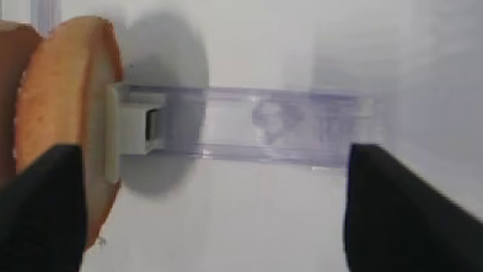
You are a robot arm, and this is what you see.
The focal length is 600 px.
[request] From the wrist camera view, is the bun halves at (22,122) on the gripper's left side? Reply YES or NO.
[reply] YES.
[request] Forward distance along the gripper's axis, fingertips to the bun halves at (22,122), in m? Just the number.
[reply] 0.082
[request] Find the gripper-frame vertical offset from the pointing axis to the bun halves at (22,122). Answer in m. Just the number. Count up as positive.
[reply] -0.029
